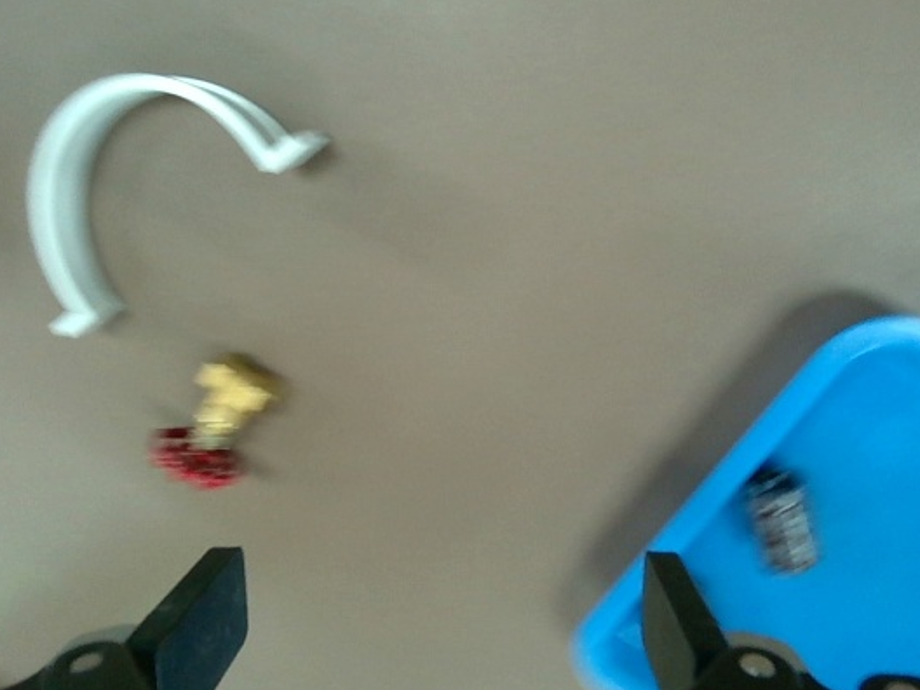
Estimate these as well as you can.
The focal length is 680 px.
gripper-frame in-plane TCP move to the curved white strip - left 8.4 in; up 5.9 in
